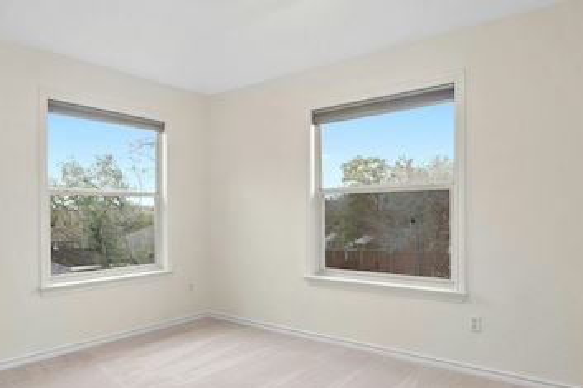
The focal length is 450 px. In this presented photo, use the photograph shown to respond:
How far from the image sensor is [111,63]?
388 cm

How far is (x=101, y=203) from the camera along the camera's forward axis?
3982mm

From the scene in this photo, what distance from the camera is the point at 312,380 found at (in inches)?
123

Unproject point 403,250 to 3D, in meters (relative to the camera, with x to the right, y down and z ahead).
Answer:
(0.91, 0.48, 3.87)

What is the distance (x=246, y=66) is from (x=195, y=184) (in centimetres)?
134

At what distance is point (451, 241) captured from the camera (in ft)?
11.7

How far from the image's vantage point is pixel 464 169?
138 inches

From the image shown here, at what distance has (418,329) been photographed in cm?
360

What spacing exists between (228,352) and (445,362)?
1.68 metres

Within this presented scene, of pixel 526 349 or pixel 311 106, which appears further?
pixel 311 106

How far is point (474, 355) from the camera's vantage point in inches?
133

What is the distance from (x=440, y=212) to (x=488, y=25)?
1368mm

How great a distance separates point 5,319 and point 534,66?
4.13m

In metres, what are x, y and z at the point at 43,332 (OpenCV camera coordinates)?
(-1.98, 1.11, 3.34)

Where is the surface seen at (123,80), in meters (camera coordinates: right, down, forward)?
(-1.57, -1.05, 4.08)

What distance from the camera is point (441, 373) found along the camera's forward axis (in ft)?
11.1

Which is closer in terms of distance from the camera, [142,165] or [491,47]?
[491,47]

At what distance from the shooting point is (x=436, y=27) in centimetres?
356

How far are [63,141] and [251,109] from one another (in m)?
1.86

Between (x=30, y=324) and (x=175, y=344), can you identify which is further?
(x=175, y=344)

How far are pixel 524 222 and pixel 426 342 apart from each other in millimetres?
1129
